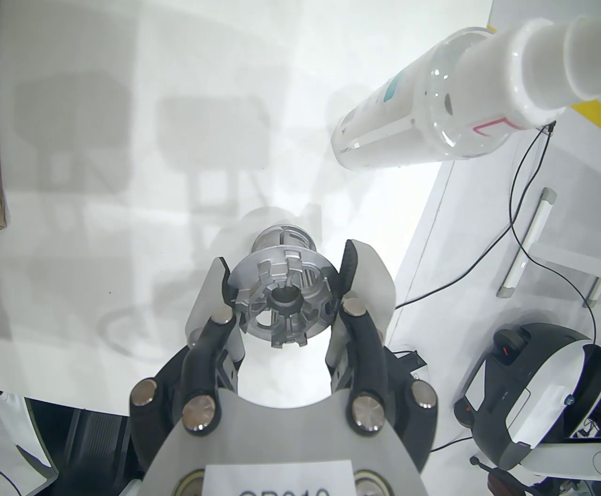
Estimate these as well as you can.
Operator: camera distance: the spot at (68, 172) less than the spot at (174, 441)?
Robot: no
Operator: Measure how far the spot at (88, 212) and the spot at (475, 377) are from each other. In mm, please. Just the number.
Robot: 1559
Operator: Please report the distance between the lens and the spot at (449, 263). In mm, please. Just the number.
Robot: 901
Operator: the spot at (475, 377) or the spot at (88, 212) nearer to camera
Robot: spot at (88, 212)
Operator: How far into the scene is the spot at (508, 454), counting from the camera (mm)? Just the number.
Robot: 890
